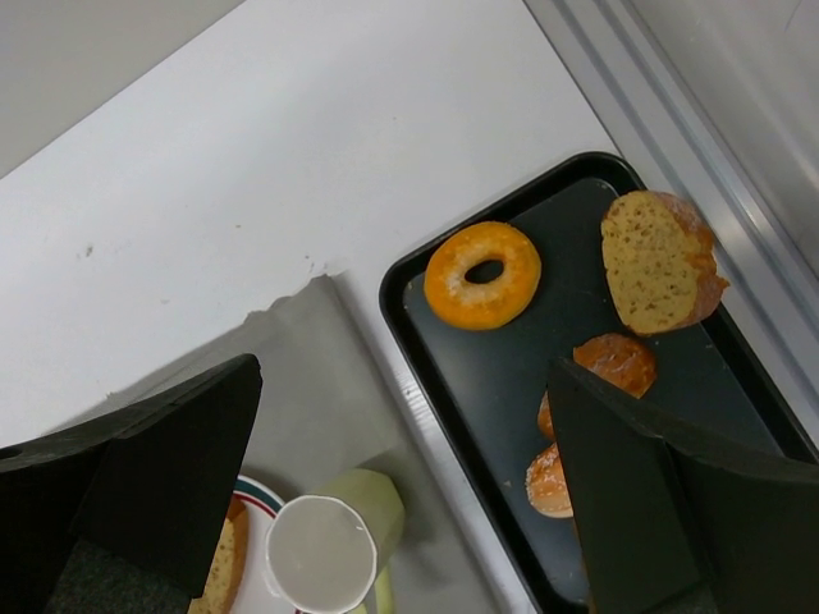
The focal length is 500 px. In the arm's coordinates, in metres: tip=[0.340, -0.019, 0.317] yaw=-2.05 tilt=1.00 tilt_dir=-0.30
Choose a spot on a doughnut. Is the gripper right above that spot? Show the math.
Doughnut: pixel (467, 306)
Spot straight below the gripper: (508, 360)
Error right in the image: about -0.028 m
Error up in the image: about 0.045 m
Image right, in the arm's axes = (cos(yaw), sin(yaw)) = (cos(-2.05), sin(-2.05)) = (-0.461, -0.887)
Image up, in the arm's axes = (-sin(yaw), cos(yaw)) = (0.887, -0.461)
Move = error right * image right + error up * image up = -0.028 * (-0.461, -0.887) + 0.045 * (0.887, -0.461) = (0.053, 0.004) m
New position = tip + move = (0.340, -0.019) + (0.053, 0.004) = (0.393, -0.015) m
Length of the move = sqrt(0.053^2 + 0.004^2) = 0.053 m
Lined up (within 0.02 m)? 0.053 >= 0.02, so no
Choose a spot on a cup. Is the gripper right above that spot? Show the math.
Cup: pixel (334, 537)
Spot straight below the gripper: (508, 360)
Error right in the image: about -0.111 m
Error up in the image: about -0.124 m
Image right, in the arm's axes = (cos(yaw), sin(yaw)) = (cos(-2.05), sin(-2.05)) = (-0.461, -0.887)
Image up, in the arm's axes = (-sin(yaw), cos(yaw)) = (0.887, -0.461)
Move = error right * image right + error up * image up = -0.111 * (-0.461, -0.887) + (-0.124) * (0.887, -0.461) = (-0.059, 0.156) m
New position = tip + move = (0.340, -0.019) + (-0.059, 0.156) = (0.281, 0.137) m
Length of the move = sqrt((-0.059)^2 + 0.156^2) = 0.167 m
Lined up (within 0.02 m)? 0.167 >= 0.02, so no
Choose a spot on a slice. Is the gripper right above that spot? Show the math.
Slice: pixel (667, 287)
Spot straight below the gripper: (508, 360)
Error right in the image: about 0.124 m
Error up in the image: about 0.056 m
Image right, in the arm's axes = (cos(yaw), sin(yaw)) = (cos(-2.05), sin(-2.05)) = (-0.461, -0.887)
Image up, in the arm's axes = (-sin(yaw), cos(yaw)) = (0.887, -0.461)
Move = error right * image right + error up * image up = 0.124 * (-0.461, -0.887) + 0.056 * (0.887, -0.461) = (-0.007, -0.136) m
New position = tip + move = (0.340, -0.019) + (-0.007, -0.136) = (0.333, -0.155) m
Length of the move = sqrt((-0.007)^2 + (-0.136)^2) = 0.136 m
Lined up (within 0.02 m)? 0.136 >= 0.02, so no
